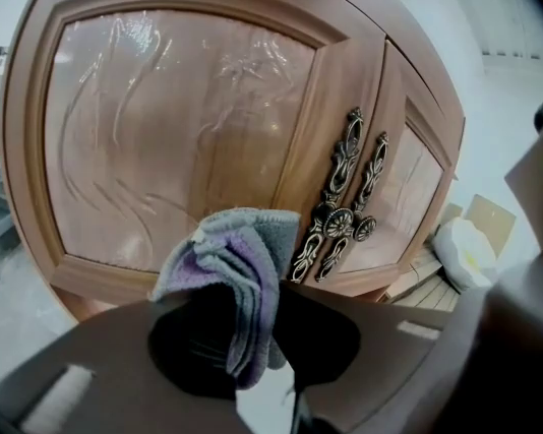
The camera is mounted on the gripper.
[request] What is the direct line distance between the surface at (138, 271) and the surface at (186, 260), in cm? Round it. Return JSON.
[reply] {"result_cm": 6}
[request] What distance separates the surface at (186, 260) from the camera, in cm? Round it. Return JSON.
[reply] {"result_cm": 8}
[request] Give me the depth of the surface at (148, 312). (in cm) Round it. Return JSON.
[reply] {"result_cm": 5}
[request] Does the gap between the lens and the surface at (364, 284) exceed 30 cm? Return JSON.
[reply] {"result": false}
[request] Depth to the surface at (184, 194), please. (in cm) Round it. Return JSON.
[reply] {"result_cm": 8}
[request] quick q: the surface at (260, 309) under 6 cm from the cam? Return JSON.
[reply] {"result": false}
